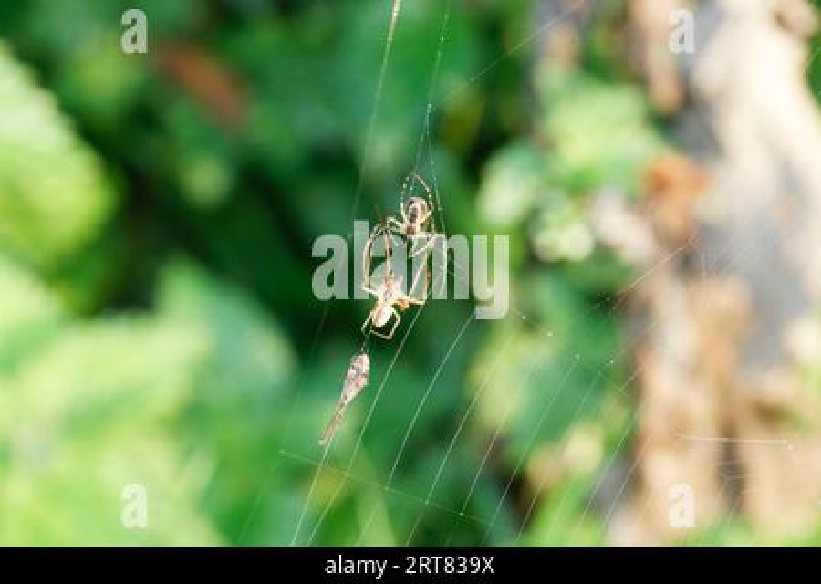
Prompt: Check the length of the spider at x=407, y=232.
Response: about 2.0 centimetres

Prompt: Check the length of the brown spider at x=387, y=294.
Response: about 1.8 centimetres

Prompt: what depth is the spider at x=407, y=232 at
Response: about 33.6 centimetres

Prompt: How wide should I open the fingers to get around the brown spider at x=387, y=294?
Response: about 1.0 centimetres

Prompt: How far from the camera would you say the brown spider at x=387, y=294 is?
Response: about 32.8 centimetres

